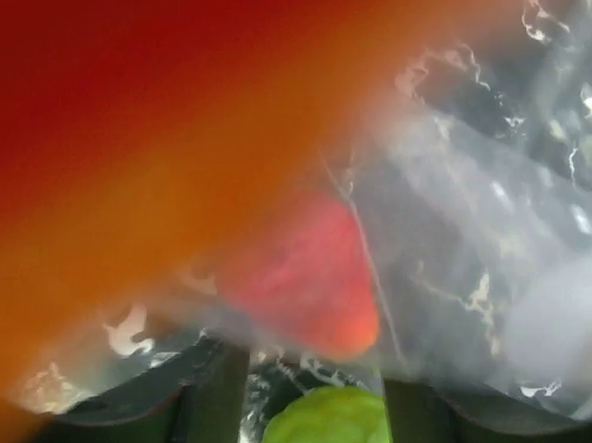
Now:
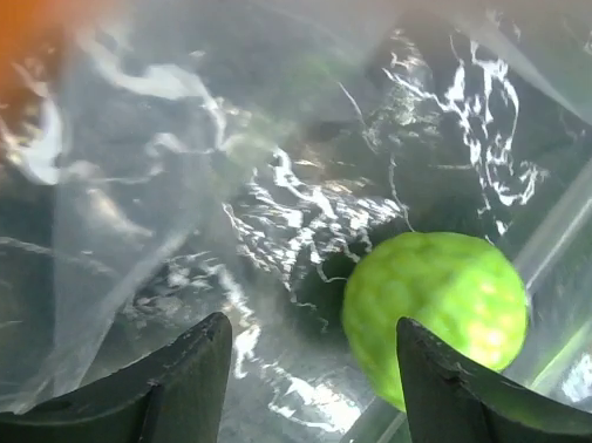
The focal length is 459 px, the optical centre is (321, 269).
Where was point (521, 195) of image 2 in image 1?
[546, 387]
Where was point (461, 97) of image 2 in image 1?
[486, 298]
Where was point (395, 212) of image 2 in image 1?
hidden
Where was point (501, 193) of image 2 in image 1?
[523, 385]
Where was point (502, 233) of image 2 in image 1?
hidden
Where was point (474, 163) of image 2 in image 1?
[495, 356]
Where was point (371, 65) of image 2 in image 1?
[399, 271]
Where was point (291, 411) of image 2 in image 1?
out of view
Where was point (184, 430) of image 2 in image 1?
on the gripper
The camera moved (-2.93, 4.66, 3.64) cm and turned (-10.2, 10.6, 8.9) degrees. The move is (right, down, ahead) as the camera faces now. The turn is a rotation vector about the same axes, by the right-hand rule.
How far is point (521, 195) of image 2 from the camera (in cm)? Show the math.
Match in image 1: (546, 387)
Lens distortion: small
With the camera's turn undone = (546, 387) rotated by (10.2, -10.6, -8.9) degrees = (453, 271)
Disparity in y = 271 - 195 = 76 px
Pixels from centre = 271 - 269 = 2 px
Depth = (focal length * move down - pixels from centre * move ahead) / disparity = (459 * 4.66 - 2 * 3.64) / 76 = (2138.94 - 7.28) / 76 = 2131.66 / 76 = 28.0 cm
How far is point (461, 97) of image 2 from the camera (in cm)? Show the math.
Match in image 1: (486, 298)
Lens distortion: small
With the camera's turn undone = (486, 298) rotated by (10.2, -10.6, -8.9) degrees = (392, 198)
Disparity in y = 198 - 97 = 101 px
Pixels from centre = 198 - 269 = -71 px
Depth = (focal length * move down - pixels from centre * move ahead) / disparity = (459 * 4.66 - (-71) * 3.64) / 101 = (2138.94 - (-258.44)) / 101 = 2397.38 / 101 = 23.7 cm
